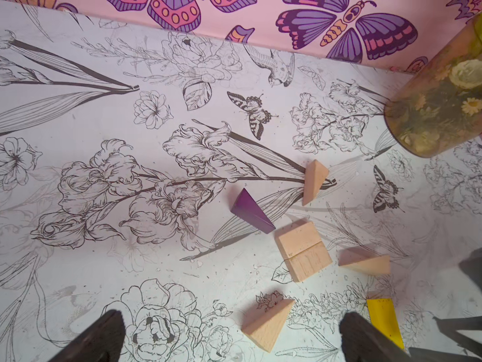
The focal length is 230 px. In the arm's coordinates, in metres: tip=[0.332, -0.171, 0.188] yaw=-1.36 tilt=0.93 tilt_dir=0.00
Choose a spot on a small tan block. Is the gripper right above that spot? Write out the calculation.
Small tan block: pixel (312, 260)
Where the gripper would land: (190, 314)
Error right in the picture: about 0.153 m
Error up in the picture: about 0.059 m
Picture right, in the arm's axes = (cos(yaw), sin(yaw)) = (cos(-1.36), sin(-1.36)) = (0.209, -0.978)
Picture up, in the arm's axes = (-sin(yaw), cos(yaw)) = (0.978, 0.209)
Move = error right * picture right + error up * picture up = 0.153 * (0.209, -0.978) + 0.059 * (0.978, 0.209) = (0.090, -0.137) m
Target = tip + move = (0.332, -0.171) + (0.090, -0.137) = (0.422, -0.308) m
Distance to move = sqrt(0.090^2 + (-0.137)^2) = 0.164 m
Lined up (within 0.02 m)? 0.164 >= 0.02, so no
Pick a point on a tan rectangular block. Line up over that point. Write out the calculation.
Tan rectangular block: pixel (301, 239)
Where the gripper would land: (190, 314)
Error right in the picture: about 0.140 m
Error up in the picture: about 0.085 m
Picture right, in the arm's axes = (cos(yaw), sin(yaw)) = (cos(-1.36), sin(-1.36)) = (0.209, -0.978)
Picture up, in the arm's axes = (-sin(yaw), cos(yaw)) = (0.978, 0.209)
Move = error right * picture right + error up * picture up = 0.140 * (0.209, -0.978) + 0.085 * (0.978, 0.209) = (0.112, -0.119) m
Target = tip + move = (0.332, -0.171) + (0.112, -0.119) = (0.444, -0.290) m
Distance to move = sqrt(0.112^2 + (-0.119)^2) = 0.163 m
Lined up to begin with (within 0.02 m)? 0.163 >= 0.02, so no
